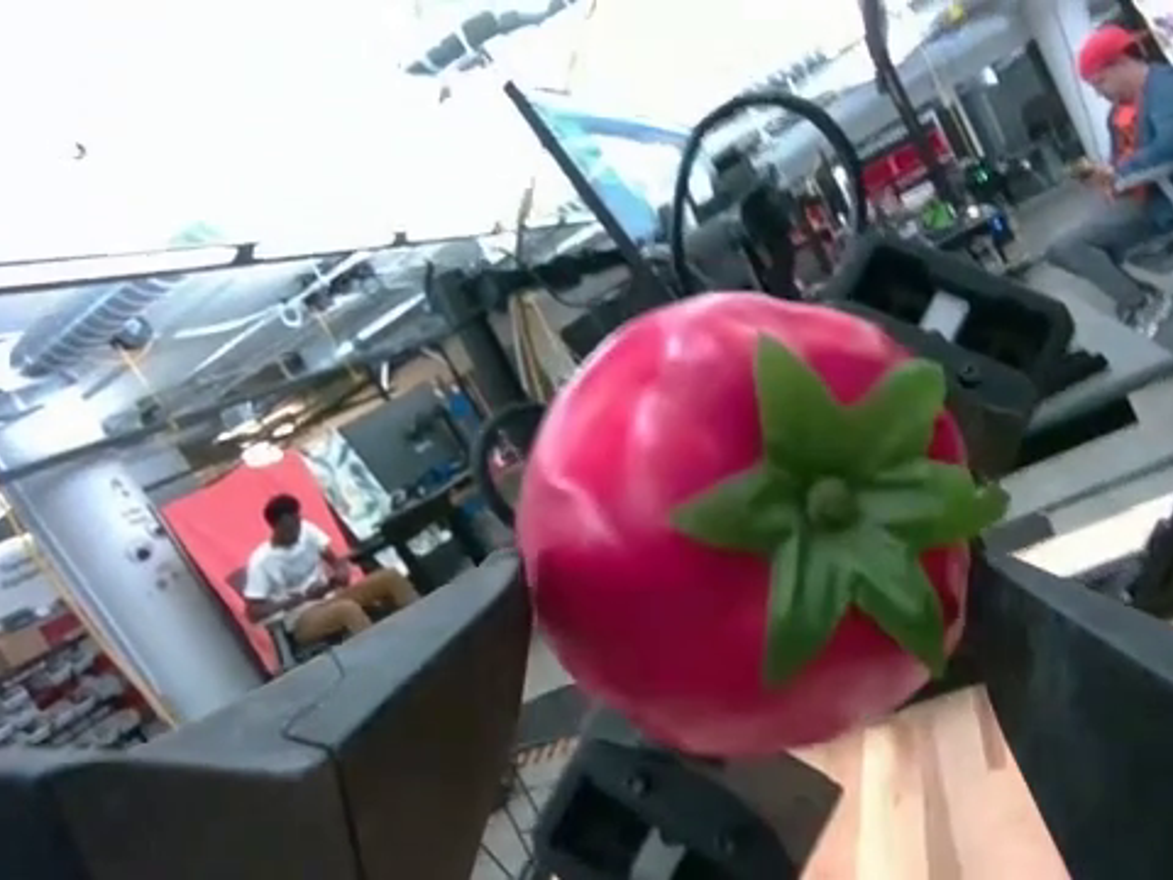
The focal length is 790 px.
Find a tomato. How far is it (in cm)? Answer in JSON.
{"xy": [753, 504], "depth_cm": 9.7}
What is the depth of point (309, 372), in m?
5.04
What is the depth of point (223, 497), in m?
4.79
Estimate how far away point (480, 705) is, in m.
0.09
